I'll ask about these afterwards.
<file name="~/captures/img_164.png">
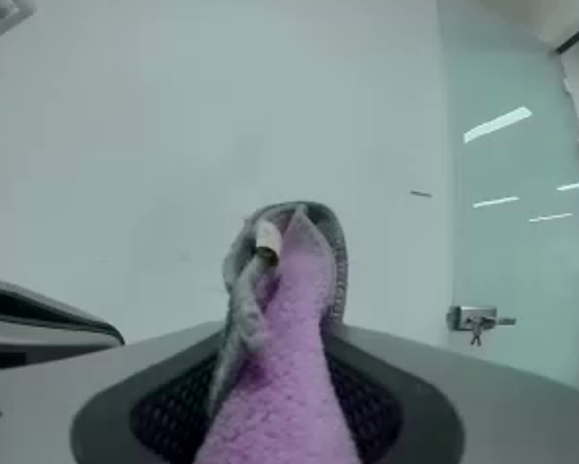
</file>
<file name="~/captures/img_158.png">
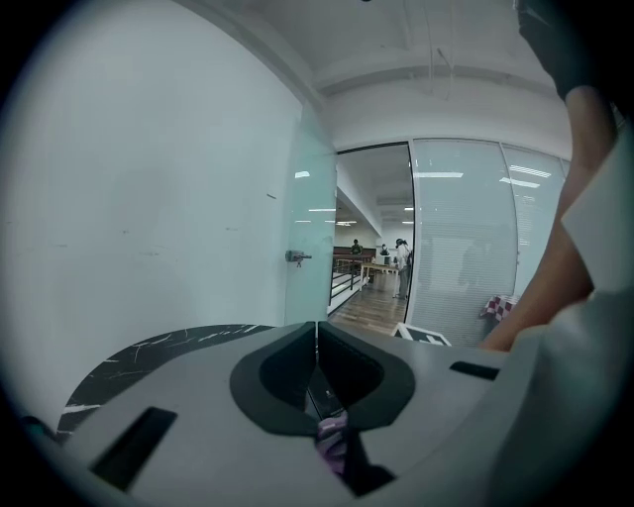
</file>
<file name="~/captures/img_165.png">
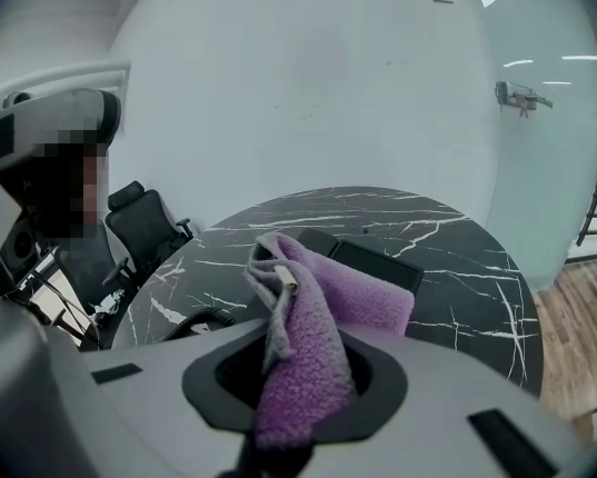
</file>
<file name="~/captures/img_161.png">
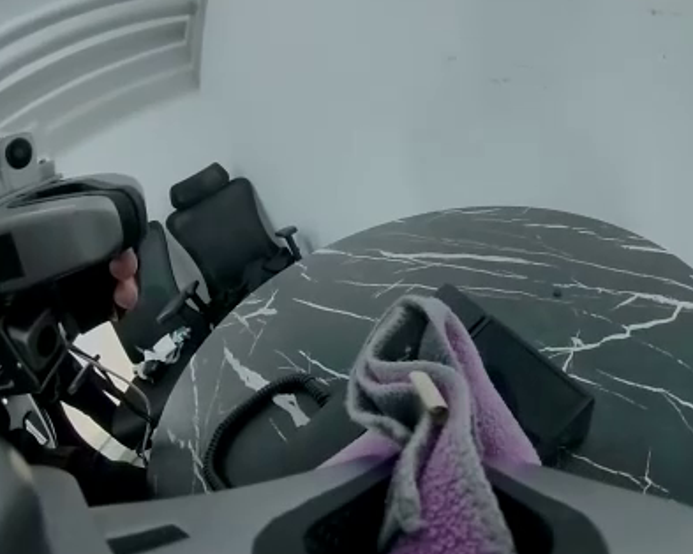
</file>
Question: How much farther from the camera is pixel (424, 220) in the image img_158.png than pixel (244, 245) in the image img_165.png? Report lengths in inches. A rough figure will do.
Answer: 38 inches.

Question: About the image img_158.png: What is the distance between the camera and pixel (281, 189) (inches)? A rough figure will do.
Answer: 42 inches.

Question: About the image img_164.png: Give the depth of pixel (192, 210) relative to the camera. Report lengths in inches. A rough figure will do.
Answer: 37 inches.

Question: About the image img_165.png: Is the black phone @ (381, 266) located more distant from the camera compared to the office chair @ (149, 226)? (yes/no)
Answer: No.

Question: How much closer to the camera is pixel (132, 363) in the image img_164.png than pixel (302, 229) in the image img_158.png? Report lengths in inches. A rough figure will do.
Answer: 49 inches.

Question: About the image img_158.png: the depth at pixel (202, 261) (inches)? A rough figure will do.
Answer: 25 inches.

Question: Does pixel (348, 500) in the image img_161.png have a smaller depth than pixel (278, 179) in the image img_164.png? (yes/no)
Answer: Yes.

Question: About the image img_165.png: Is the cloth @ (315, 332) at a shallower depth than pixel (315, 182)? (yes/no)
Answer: Yes.

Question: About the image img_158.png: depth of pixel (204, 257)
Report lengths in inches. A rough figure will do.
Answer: 25 inches.

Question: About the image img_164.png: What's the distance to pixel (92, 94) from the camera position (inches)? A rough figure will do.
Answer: 36 inches.

